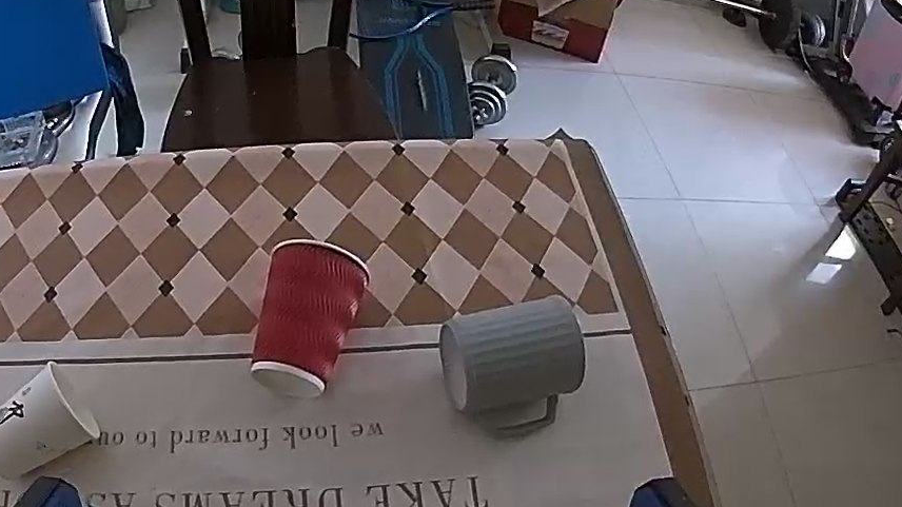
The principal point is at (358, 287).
Operator: If the camera's axes are x right, y down, z forward, what are the coordinates of the red ribbed paper cup relative to the camera, in mm?
Robot: (-39, 14, 529)
Operator: With the camera at the origin and axes x right, y down, z forward, what are the coordinates of the grey ribbed mug in mm?
Robot: (126, 54, 502)
